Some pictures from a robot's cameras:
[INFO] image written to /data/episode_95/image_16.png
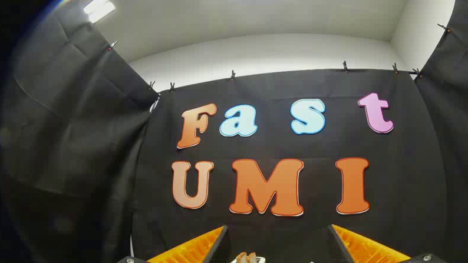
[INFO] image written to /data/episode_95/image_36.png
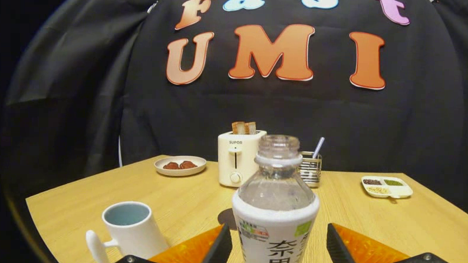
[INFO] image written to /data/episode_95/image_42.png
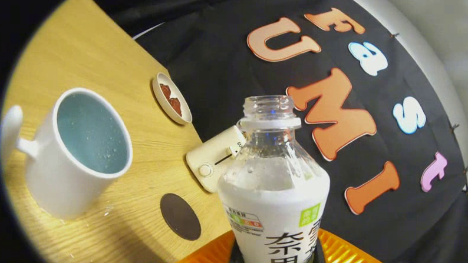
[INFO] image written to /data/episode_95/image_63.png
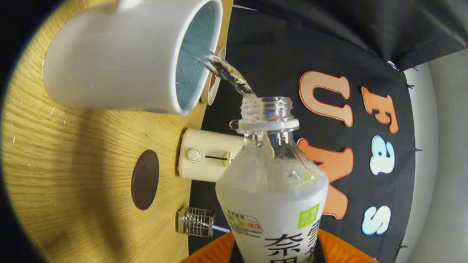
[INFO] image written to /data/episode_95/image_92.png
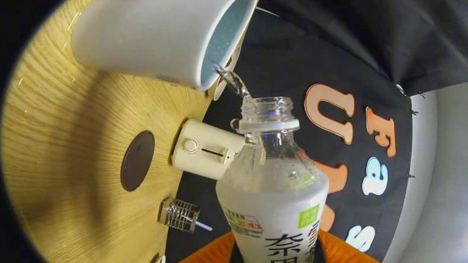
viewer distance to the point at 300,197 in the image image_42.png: 7.0 cm
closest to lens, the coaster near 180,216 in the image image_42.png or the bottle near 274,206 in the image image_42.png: The bottle
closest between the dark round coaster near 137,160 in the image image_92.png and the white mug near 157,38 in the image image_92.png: The white mug
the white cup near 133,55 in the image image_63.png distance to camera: 5.2 cm
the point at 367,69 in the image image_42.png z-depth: 70.1 cm
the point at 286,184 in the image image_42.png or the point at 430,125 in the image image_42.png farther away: The point at 430,125 in the image image_42.png
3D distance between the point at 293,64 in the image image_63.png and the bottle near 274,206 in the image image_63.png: 87.3 cm
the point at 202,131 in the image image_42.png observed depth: 70.6 cm
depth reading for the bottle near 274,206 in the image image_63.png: 7.2 cm
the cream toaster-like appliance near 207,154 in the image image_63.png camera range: 37.4 cm
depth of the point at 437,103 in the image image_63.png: 139.8 cm
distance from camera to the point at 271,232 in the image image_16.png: 69.5 cm
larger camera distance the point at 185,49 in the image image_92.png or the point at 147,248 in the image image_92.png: The point at 147,248 in the image image_92.png
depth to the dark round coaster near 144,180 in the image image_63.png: 21.4 cm
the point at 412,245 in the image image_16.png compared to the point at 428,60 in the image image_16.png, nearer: The point at 412,245 in the image image_16.png
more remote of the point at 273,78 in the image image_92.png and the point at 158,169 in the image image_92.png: The point at 273,78 in the image image_92.png
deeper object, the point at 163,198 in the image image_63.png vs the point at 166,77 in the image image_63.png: The point at 163,198 in the image image_63.png
